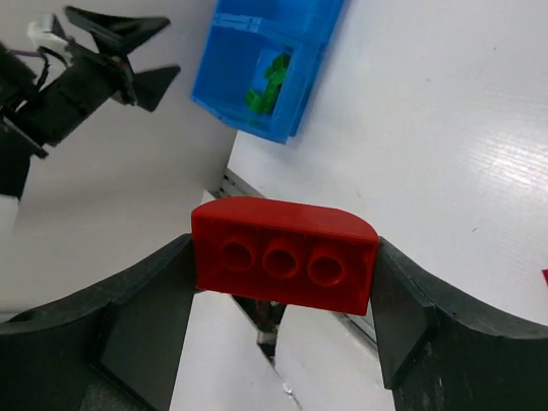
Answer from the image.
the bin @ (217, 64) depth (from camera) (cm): 74
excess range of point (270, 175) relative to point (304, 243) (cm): 56
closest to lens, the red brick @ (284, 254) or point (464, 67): red brick @ (284, 254)
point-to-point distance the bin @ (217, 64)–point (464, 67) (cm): 47
